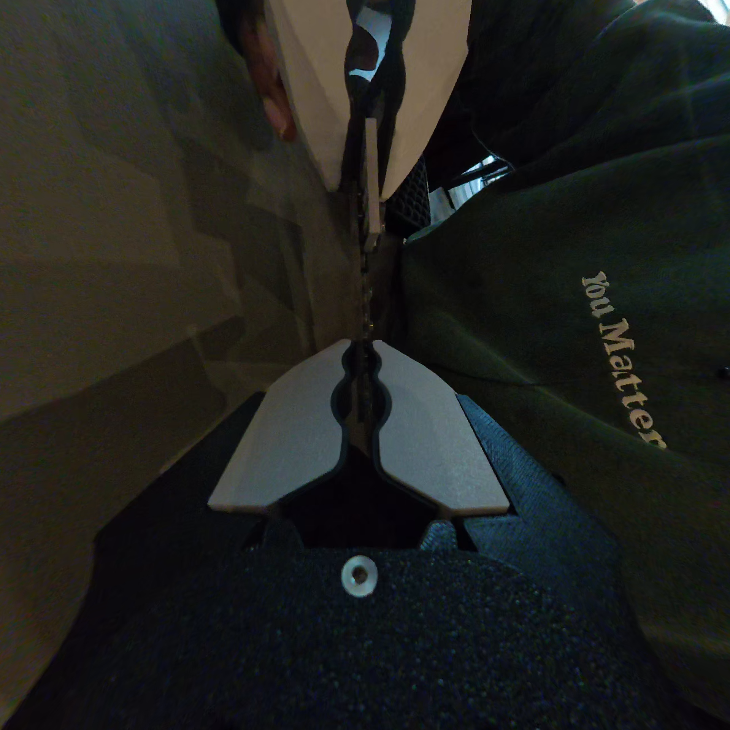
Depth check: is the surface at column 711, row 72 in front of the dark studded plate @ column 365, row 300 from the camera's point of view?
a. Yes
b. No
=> b. No
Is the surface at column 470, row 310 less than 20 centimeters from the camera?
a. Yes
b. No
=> b. No
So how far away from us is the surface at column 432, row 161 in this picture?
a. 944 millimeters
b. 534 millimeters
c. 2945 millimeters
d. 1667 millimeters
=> a. 944 millimeters
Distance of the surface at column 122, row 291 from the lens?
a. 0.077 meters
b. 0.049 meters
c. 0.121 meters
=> c. 0.121 meters
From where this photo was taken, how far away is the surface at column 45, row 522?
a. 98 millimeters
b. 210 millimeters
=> a. 98 millimeters
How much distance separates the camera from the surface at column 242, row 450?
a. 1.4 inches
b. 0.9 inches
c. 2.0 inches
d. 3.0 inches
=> d. 3.0 inches
